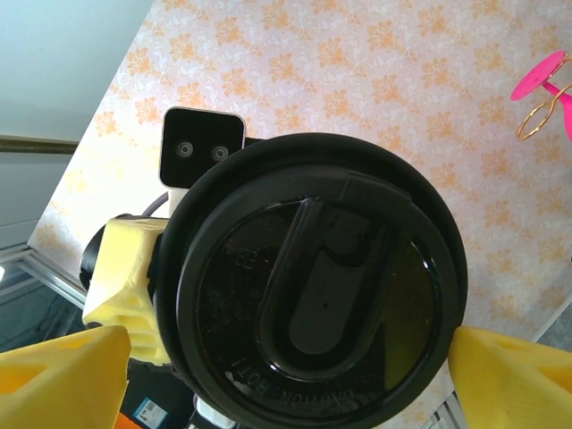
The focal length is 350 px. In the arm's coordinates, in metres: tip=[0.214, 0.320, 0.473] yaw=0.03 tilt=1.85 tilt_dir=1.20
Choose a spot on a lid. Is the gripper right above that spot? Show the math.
Lid: at (318, 297)
Spot straight below the gripper: (291, 343)
Error right in the image ≈ 0.016 m
Error up in the image ≈ -0.007 m (measured parallel to the ground, though from here the point appears above the landing spot)
Image right, in the arm's axes = (cos(yaw), sin(yaw)) = (cos(0.03), sin(0.03)) = (1.000, 0.030)
Image up, in the arm's axes = (-sin(yaw), cos(yaw)) = (-0.030, 1.000)
Move = error right * image right + error up * image up = 0.016 * (1.000, 0.030) + (-0.007) * (-0.030, 1.000) = (0.016, -0.007) m
Target = tip + move = (0.214, 0.320) + (0.016, -0.007) = (0.230, 0.313) m
Length of the move = sqrt(0.016^2 + (-0.007)^2) = 0.017 m
Lined up (within 0.02 m)? 0.017 < 0.02, so yes
